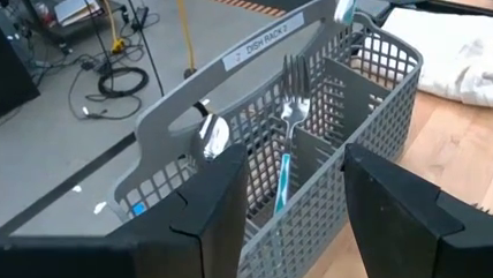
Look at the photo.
1. Lateral shift needed to align the end effector with the spoon seen at column 210, row 134?
1. right 54 millimetres
2. left 54 millimetres
2
2. Along the approach axis, how far is the spoon seen at column 210, row 134 ahead of the jaws?
1. 99 millimetres
2. 174 millimetres
2
3. Report the distance the fork seen at column 289, row 100 lies ahead of the fingertips along the gripper's heading.
1. 236 millimetres
2. 958 millimetres
3. 476 millimetres
4. 1931 millimetres
1
